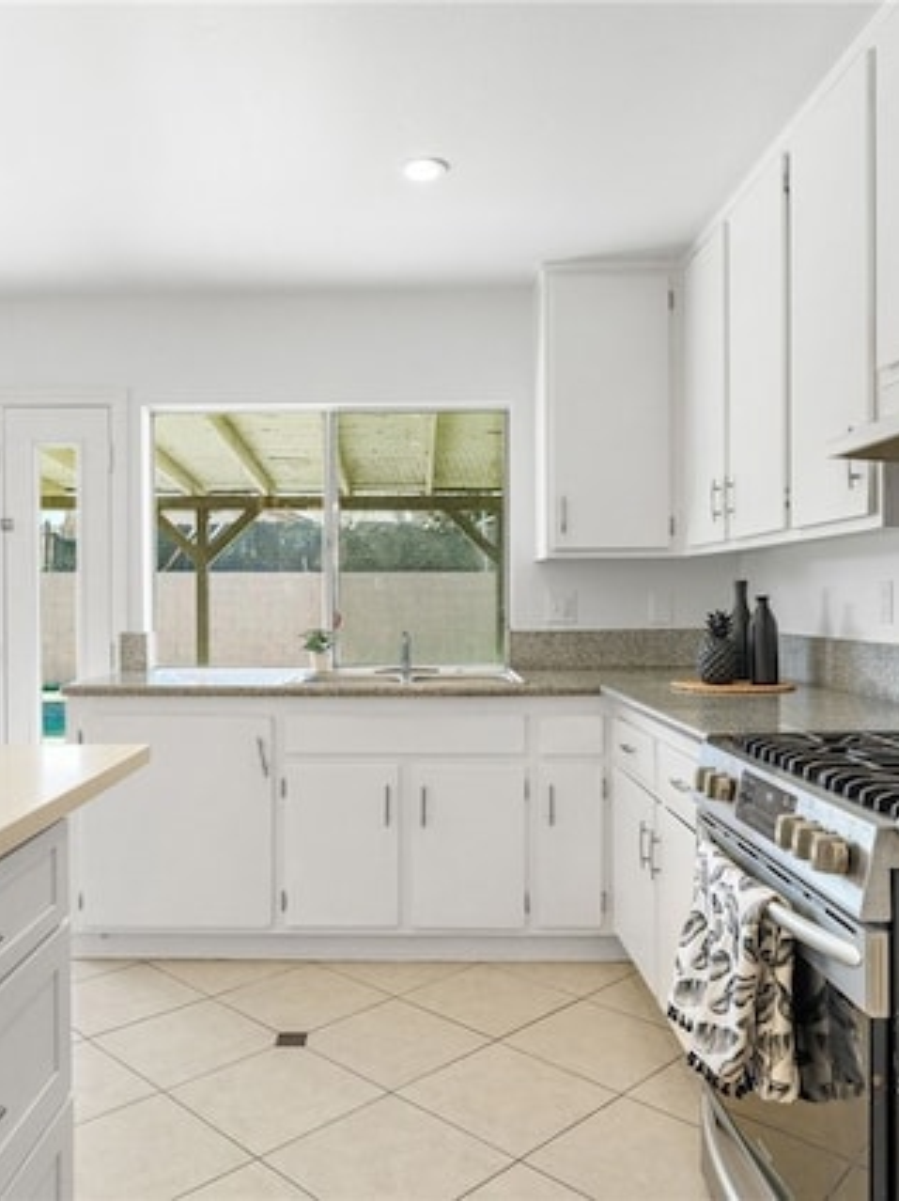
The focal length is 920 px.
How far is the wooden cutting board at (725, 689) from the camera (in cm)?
285.4
